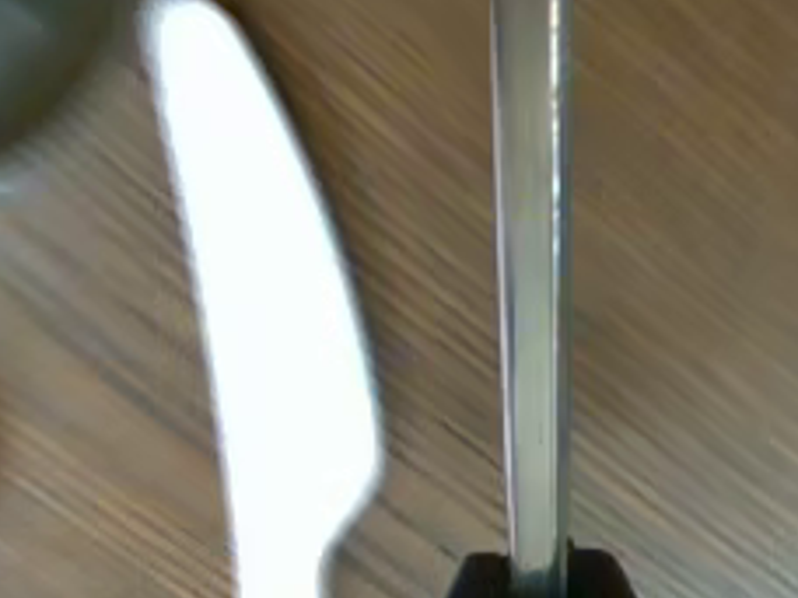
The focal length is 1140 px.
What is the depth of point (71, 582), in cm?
17.8
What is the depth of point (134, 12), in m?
0.155
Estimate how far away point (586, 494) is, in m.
0.166
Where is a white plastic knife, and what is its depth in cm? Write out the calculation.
Pixel: (278, 309)
Endpoints: (216, 412), (372, 391)
Span in the image = √((372 − 216)² + (412 − 391)²) = 157 px
True span ≈ 2.4 cm
Distance = focal length × true span ÷ span in the image = 1140 × 2.4 ÷ 157 = 17.4 cm
